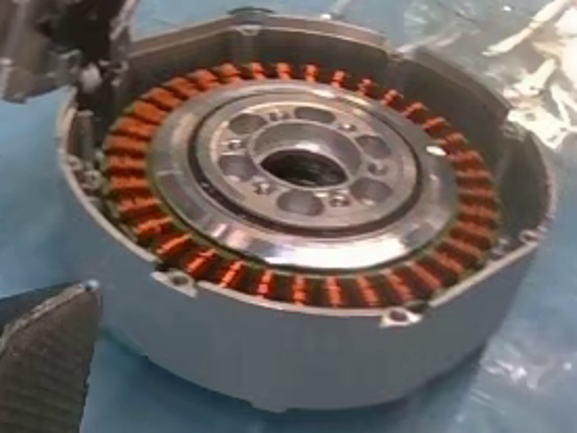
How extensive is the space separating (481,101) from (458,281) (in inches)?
2.02

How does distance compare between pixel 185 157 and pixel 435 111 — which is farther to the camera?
pixel 435 111

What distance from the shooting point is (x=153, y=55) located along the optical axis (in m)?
0.175

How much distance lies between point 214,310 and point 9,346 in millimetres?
50

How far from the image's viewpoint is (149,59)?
17.5 centimetres

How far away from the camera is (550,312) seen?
0.591 ft

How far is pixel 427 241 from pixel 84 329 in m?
0.070

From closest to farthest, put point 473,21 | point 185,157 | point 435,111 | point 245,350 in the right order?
1. point 245,350
2. point 185,157
3. point 435,111
4. point 473,21

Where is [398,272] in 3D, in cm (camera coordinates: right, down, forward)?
(1.9, 1.0, 14.0)

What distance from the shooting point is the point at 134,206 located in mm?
145

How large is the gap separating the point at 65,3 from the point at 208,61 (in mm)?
44

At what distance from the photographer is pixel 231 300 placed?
0.401 feet

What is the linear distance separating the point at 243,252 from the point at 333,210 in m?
0.020

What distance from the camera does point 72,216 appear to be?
14.0cm

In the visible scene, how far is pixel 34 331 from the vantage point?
83mm

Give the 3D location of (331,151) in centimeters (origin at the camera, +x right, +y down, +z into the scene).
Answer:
(0.9, -1.3, 16.4)

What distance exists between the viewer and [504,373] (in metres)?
0.166

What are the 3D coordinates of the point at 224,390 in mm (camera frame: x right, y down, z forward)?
(-10, 29, 135)

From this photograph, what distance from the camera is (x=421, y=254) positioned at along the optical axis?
146 millimetres

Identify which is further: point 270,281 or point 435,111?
point 435,111

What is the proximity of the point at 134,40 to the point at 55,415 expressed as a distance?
0.101 meters

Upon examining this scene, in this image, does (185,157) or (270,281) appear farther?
(185,157)

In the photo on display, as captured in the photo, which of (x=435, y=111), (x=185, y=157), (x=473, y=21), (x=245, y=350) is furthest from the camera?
(x=473, y=21)
